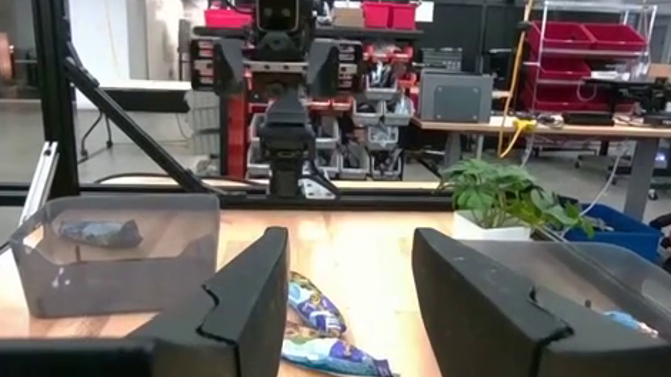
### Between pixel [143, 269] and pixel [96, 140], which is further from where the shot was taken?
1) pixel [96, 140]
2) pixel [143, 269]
1

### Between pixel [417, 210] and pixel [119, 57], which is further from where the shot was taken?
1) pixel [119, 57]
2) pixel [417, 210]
1

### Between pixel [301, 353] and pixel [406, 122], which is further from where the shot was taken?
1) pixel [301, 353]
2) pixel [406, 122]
2

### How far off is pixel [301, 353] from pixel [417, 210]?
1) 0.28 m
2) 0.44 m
2

